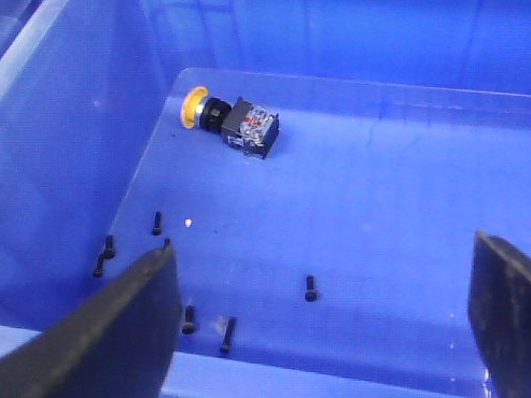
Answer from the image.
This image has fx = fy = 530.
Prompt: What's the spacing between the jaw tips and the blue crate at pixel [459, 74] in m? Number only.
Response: 0.392

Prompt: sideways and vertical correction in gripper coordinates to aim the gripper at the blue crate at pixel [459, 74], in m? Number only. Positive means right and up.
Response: (0.125, -0.044)

